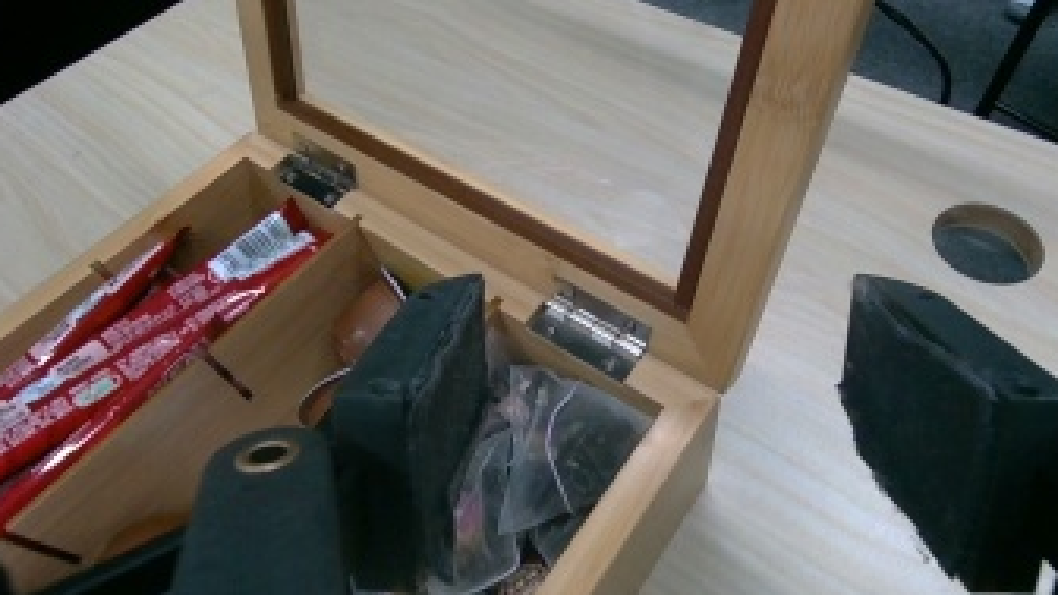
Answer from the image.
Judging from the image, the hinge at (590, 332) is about 3.6 cm long.
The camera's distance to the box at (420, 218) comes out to 25.4 cm.
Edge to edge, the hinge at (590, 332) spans 1.9 cm.
